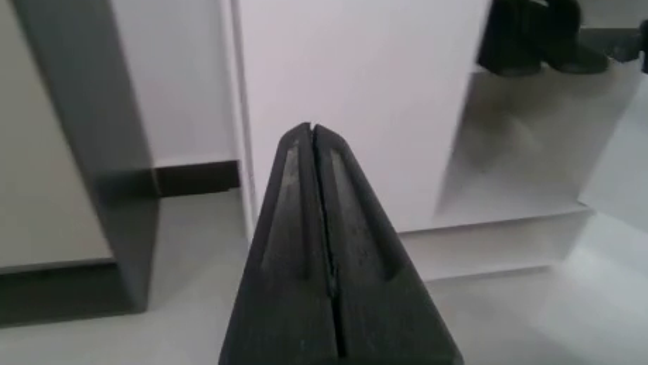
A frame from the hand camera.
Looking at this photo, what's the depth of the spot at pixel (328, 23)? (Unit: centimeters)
Roughly 38.5 cm.
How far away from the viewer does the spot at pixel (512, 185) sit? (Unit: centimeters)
The camera is 63.6 cm from the spot at pixel (512, 185).
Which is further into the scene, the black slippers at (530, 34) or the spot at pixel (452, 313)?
The spot at pixel (452, 313), I'd say.
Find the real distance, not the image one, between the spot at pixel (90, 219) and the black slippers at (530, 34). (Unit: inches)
About 20.8 in.
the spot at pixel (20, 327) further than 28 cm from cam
Yes
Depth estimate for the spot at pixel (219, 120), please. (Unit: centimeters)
Roughly 71.1 cm.
